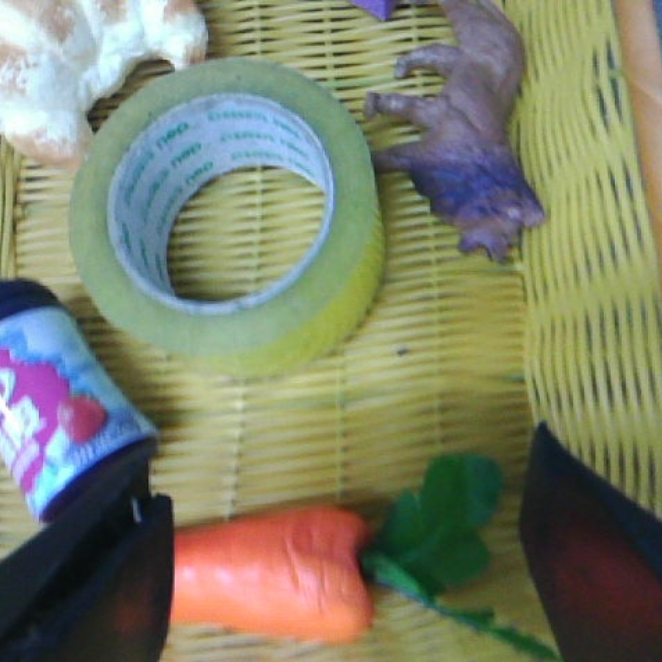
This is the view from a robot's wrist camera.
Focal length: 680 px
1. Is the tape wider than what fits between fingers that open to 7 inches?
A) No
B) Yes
A
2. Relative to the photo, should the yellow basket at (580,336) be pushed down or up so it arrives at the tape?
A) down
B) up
B
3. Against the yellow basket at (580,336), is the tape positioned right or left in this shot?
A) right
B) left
B
